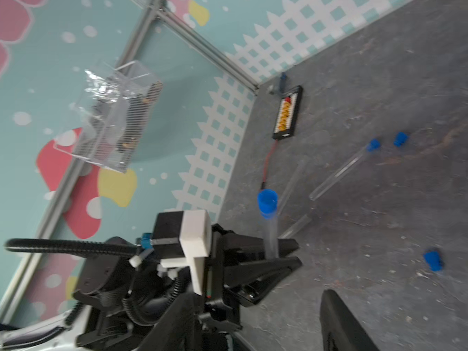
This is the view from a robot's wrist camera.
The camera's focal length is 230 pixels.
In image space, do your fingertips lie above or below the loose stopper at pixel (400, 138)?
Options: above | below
below
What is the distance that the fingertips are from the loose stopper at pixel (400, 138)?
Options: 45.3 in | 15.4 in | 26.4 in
15.4 in
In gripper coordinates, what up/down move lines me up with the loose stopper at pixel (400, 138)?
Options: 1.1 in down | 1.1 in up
1.1 in down
